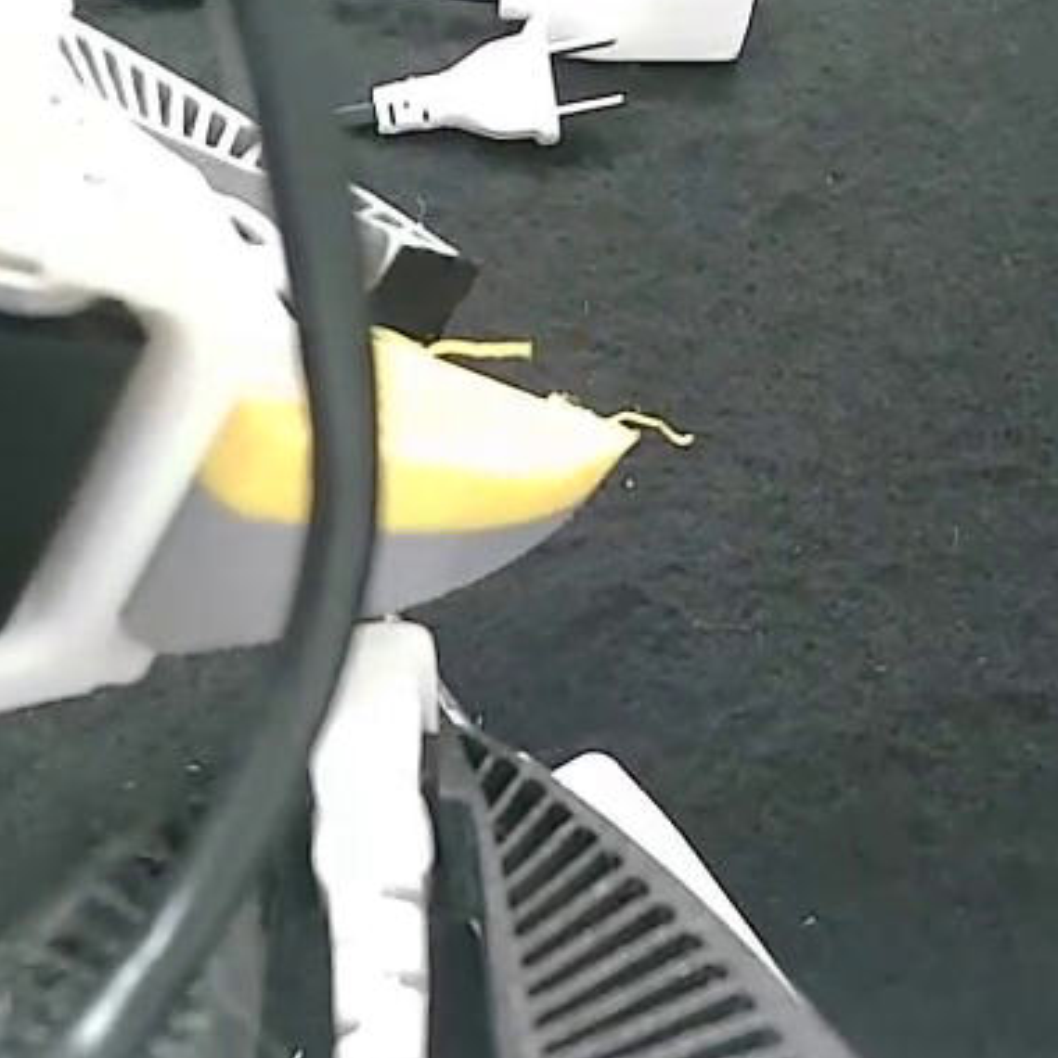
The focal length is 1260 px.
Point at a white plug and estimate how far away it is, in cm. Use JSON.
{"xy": [499, 96], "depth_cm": 26.4}
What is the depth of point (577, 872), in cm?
10.4
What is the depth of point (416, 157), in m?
0.27
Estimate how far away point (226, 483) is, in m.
0.10
